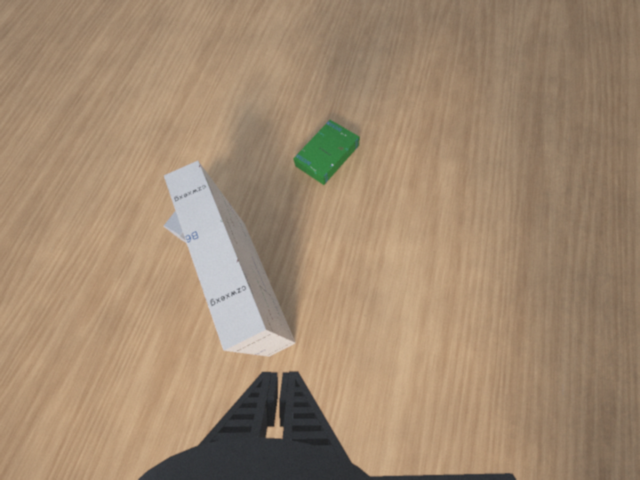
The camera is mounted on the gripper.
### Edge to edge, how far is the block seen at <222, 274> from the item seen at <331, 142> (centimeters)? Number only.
8.9

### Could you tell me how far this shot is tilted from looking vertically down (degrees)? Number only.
22

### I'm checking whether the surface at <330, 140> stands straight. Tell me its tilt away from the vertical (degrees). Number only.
90

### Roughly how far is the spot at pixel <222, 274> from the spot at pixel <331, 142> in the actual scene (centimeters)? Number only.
21.6

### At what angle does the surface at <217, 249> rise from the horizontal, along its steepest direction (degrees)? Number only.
0

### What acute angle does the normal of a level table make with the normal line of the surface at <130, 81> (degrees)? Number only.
0

